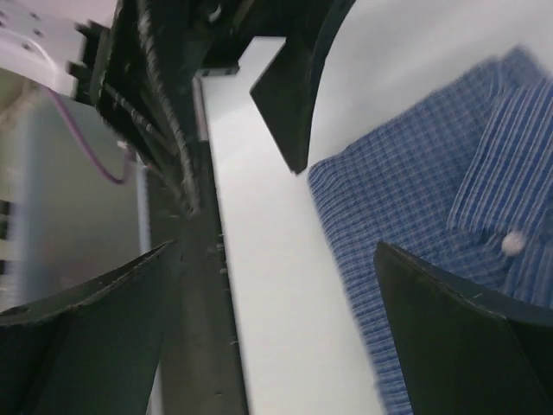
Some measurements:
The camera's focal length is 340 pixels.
Work out how far pixel <332, 350> is from the camera's viewpoint.
[A] 44.2 cm [B] 87.8 cm [C] 31.4 cm [D] 62.3 cm
C
Work out how far pixel <295, 239> is from the camera's viewpoint.
[A] 20.0 cm [B] 65.1 cm [C] 36.1 cm
C
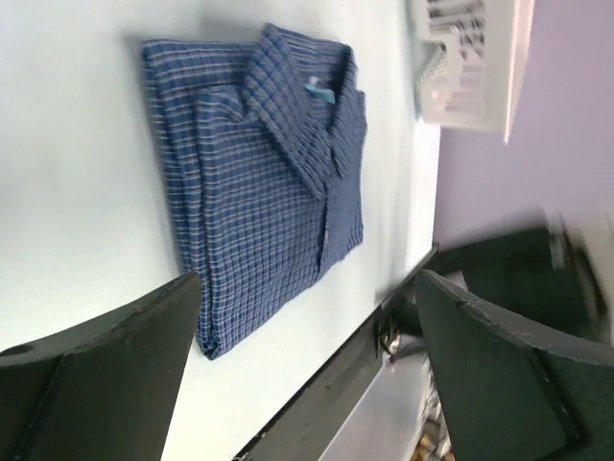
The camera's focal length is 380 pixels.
Work out how far pixel <218, 248> is from the camera's viewpoint.
[A] 23.2 cm [B] 34.7 cm
A
Work out how far pixel <379, 261> is from the camera's viewpoint.
[A] 57.6 cm [B] 27.5 cm
A
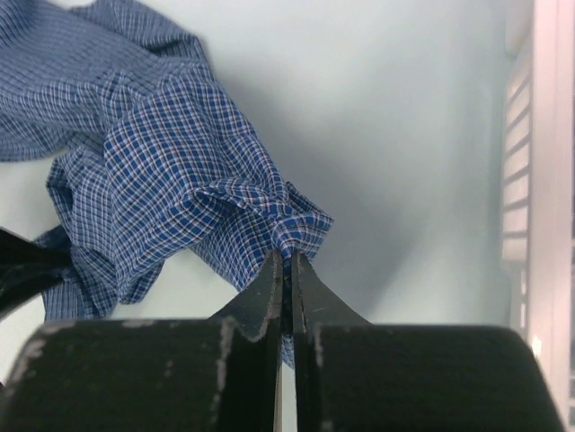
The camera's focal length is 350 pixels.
Work out how far pixel <108, 40> is from the camera's viewpoint.
[A] 115.7 cm [B] 36.5 cm [C] 65.0 cm [D] 205.9 cm
B
Work out how far pixel <524, 144> is from the camera's viewpoint.
[A] 23.0 cm [B] 43.3 cm [C] 81.6 cm [D] 153.7 cm
A
